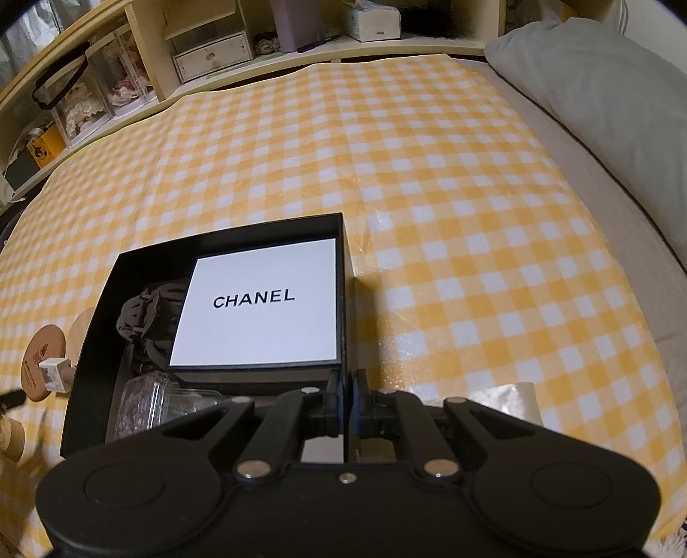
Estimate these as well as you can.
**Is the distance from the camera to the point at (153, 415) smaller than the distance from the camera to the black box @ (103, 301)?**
Yes.

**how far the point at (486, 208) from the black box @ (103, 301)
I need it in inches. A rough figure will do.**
Around 13 inches.

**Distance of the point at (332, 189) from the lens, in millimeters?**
It's about 303 millimeters away.

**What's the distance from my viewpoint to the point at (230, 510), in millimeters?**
Close to 42 millimeters.

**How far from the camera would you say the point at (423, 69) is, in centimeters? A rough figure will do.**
43 centimeters.

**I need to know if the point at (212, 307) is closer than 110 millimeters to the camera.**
No.

